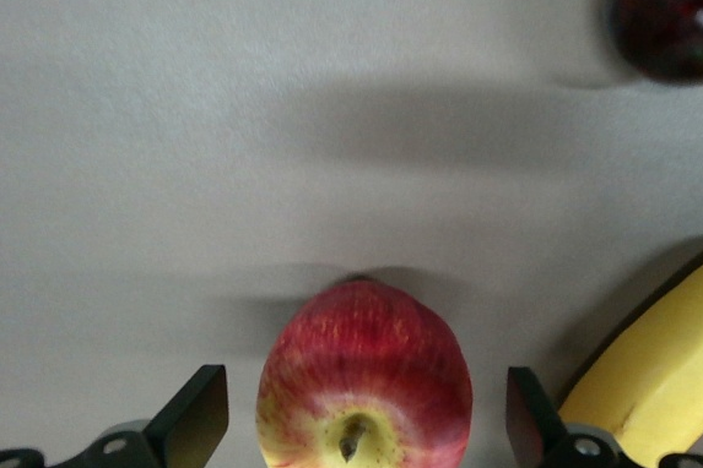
<question>From the camera's view, which of right or left makes the statement 'the apple lies to the ___ of the banana' true?
(1) left
(2) right</question>
<answer>(1) left</answer>
<question>Should someone who says the banana appears left of the gripper in the wrist camera view be corrected?
(1) no
(2) yes</question>
<answer>(2) yes</answer>
